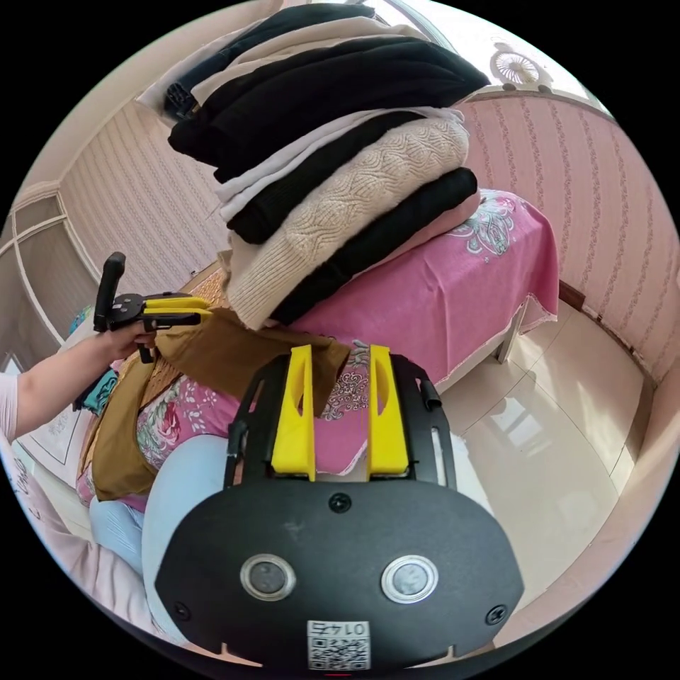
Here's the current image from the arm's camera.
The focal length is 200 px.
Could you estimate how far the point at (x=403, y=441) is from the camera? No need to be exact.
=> 6 centimetres
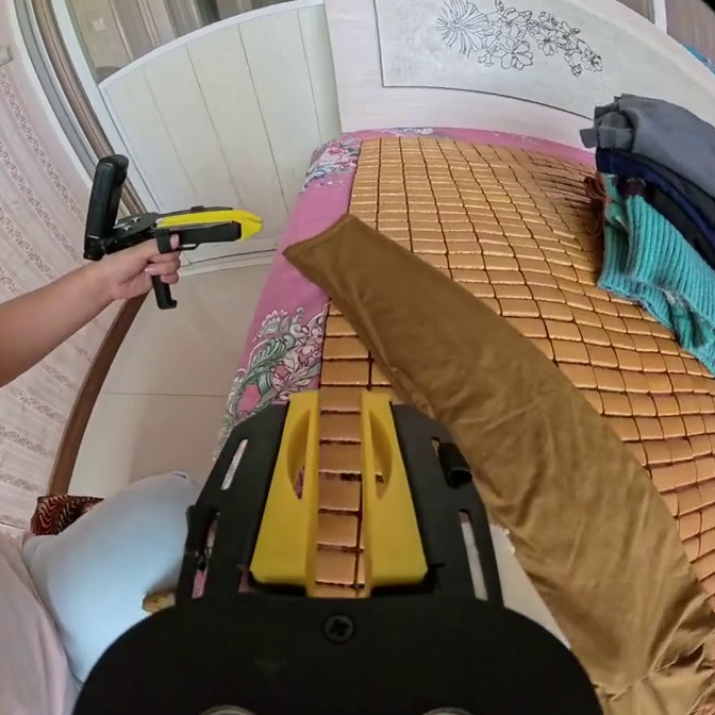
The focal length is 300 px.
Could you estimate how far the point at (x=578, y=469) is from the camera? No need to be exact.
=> 18 centimetres
